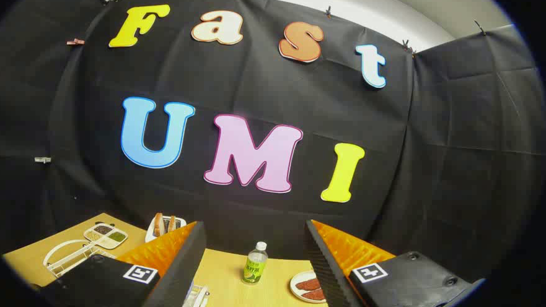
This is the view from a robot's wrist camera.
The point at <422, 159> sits 85.9 cm from the camera.
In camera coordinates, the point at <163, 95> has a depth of 69.5 cm.
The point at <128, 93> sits 66.4 cm from the camera.
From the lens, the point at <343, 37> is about 82.3 cm away.
